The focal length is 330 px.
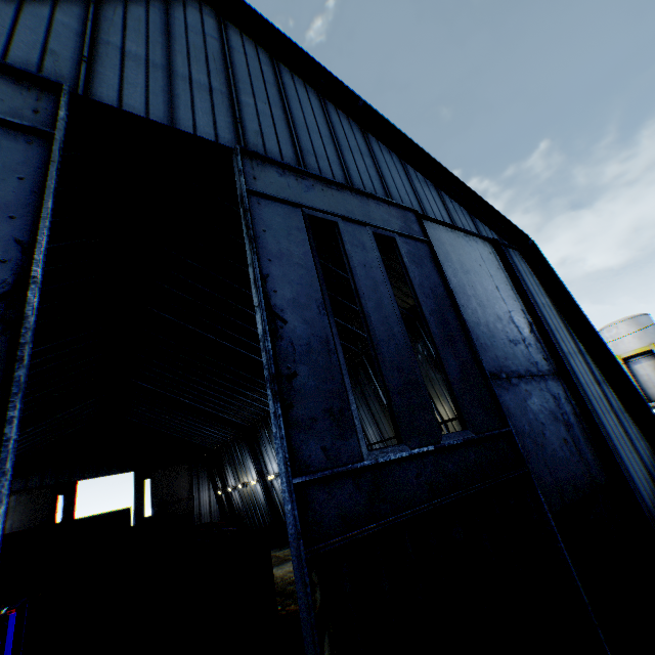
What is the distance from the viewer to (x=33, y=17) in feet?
16.2

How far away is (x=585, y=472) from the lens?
23.4ft

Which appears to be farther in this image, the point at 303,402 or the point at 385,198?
the point at 385,198

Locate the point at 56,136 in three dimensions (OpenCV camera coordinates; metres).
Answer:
(-3.29, -2.32, 3.99)

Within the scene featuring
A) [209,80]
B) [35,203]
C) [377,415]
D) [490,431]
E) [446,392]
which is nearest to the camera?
[35,203]

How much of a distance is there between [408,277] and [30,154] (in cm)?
601

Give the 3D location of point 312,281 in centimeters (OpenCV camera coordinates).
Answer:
(-24, -73, 523)

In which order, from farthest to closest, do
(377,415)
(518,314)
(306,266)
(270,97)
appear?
(377,415) > (518,314) > (270,97) > (306,266)

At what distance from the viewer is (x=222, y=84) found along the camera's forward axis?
6.73m

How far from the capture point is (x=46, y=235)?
11.4 ft

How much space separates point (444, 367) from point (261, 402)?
77.6 ft

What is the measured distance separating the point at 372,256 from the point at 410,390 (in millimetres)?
2701

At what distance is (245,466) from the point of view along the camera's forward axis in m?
35.8

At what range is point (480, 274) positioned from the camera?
29.3 feet

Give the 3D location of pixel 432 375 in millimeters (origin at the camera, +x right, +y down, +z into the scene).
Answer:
(4985, 2261, 15562)

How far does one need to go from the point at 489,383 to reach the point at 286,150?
6.28 meters

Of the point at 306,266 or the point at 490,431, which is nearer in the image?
the point at 306,266

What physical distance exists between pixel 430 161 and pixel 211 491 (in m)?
47.9

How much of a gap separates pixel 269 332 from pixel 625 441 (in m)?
10.4

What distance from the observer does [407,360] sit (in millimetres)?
5547

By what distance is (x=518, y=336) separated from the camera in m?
8.41

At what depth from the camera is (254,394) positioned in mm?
26594

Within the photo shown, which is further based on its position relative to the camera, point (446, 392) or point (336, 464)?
point (446, 392)
